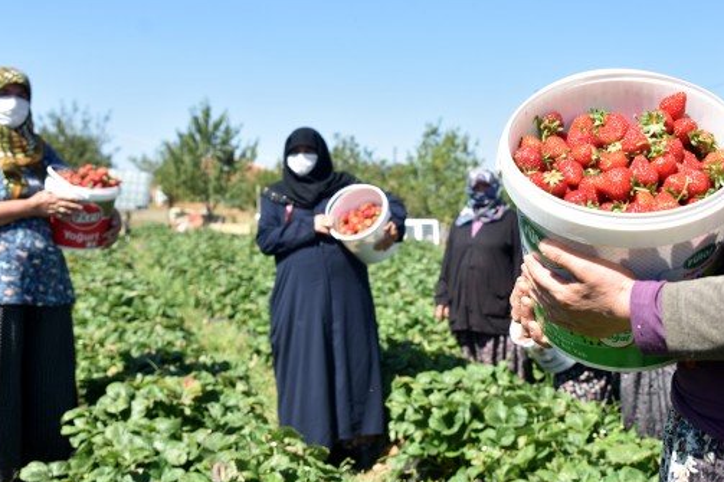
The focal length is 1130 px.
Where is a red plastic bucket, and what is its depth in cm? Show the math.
Location: (84, 219)
Edges: (53, 167), (97, 248)
Apparent span = √((97 - 53)² + (248 - 167)²) = 92 px
Real span ≈ 35.8 cm
Distance from the camera = focal length × real span / apparent span = 1130 × 35.8 / 92 = 439.7 cm
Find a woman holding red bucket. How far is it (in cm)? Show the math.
Location: (7, 287)
Edges: (2, 68), (13, 479)
Apparent span = √((13 - 2)² + (479 - 68)²) = 411 px
Real span ≈ 156.1 cm
Distance from the camera = focal length × real span / apparent span = 1130 × 156.1 / 411 = 429.2 cm
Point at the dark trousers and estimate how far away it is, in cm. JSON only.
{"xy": [13, 386], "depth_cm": 427.4}
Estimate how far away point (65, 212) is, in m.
4.337
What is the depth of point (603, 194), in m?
2.123
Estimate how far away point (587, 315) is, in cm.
204.3
